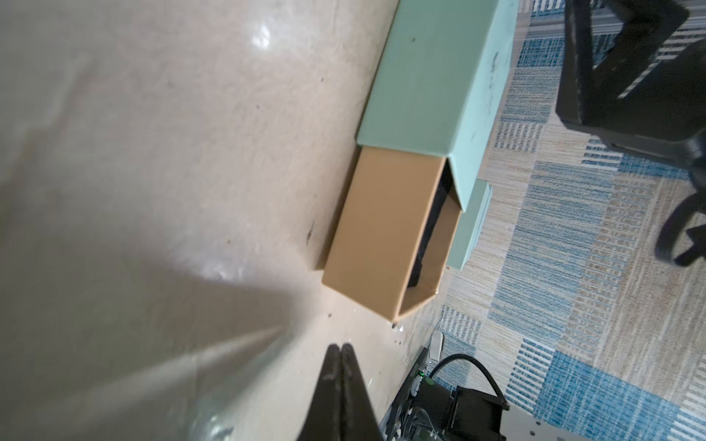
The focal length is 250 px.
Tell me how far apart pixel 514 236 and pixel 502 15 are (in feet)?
2.18

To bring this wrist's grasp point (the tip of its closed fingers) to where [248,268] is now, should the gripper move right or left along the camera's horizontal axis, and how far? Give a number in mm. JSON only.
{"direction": "left", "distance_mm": 24}

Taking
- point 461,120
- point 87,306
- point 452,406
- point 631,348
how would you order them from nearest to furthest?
point 87,306, point 461,120, point 452,406, point 631,348

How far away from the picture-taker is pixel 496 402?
0.38 m

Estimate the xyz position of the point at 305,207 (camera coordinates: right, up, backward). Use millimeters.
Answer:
(-11, 2, -79)

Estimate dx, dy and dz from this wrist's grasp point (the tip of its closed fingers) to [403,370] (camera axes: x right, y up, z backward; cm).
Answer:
(8.5, -15.3, -24.5)

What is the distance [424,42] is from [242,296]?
95 millimetres

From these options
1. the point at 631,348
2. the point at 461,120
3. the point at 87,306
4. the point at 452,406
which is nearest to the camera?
the point at 87,306

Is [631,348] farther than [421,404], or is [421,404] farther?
[631,348]

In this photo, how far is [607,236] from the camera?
52.5 cm

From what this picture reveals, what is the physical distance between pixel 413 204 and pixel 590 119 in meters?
0.17

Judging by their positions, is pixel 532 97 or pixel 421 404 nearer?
pixel 421 404

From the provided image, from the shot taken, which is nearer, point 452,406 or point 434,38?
point 434,38

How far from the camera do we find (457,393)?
40.4cm

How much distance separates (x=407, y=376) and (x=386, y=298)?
0.43 m

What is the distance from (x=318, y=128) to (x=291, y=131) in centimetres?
1.1

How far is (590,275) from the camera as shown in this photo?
536mm

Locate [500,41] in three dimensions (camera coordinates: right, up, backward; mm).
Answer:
(63, 64, -97)

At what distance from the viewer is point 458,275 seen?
684 mm

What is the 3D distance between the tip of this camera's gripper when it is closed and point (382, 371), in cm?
16.6

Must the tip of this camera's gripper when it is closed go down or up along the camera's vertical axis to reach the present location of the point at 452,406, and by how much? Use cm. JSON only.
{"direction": "down", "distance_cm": 23.4}

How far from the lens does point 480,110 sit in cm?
9.8

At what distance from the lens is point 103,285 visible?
40mm

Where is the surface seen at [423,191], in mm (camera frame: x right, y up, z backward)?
(26, 7, -79)

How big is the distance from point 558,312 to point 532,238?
0.538 feet

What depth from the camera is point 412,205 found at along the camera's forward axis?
0.08 metres

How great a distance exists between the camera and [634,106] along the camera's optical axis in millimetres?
148
